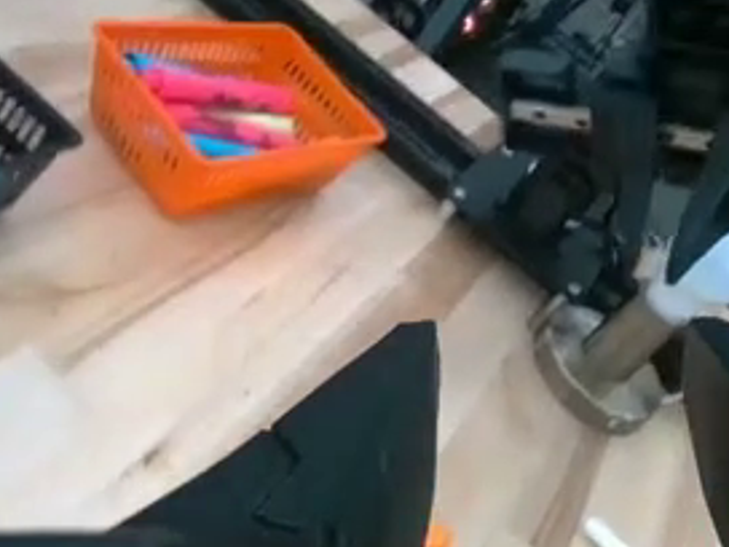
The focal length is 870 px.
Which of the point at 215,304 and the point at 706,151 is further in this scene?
the point at 215,304

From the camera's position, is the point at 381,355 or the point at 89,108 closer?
the point at 381,355

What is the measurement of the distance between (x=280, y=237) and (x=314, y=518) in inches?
18.76

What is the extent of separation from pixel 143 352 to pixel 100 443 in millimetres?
54

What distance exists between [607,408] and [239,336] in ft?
0.80

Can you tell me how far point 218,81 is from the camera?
544mm

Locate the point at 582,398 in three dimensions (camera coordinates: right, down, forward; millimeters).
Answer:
(141, 80, 552)

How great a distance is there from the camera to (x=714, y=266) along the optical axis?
1.649 ft

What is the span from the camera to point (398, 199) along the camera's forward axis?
2.059ft

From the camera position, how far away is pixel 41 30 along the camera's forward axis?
0.55 metres

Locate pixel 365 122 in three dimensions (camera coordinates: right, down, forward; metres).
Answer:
(0.002, -0.099, 0.569)

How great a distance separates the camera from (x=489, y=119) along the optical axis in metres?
0.78

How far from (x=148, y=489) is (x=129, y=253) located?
0.440 feet

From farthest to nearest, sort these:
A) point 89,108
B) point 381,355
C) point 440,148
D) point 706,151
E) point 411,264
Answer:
point 440,148
point 411,264
point 89,108
point 706,151
point 381,355

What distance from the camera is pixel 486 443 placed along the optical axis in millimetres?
497

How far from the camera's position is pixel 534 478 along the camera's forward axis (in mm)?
498

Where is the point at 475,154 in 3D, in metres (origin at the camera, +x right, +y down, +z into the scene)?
(0.090, -0.095, 0.686)

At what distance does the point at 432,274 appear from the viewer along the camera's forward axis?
58.5 cm

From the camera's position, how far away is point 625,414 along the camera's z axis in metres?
0.56

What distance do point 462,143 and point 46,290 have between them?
1.184 feet

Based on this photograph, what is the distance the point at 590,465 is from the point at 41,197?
13.62 inches

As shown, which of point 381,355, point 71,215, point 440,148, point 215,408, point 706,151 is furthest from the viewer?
point 440,148

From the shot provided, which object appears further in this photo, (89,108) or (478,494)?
(89,108)
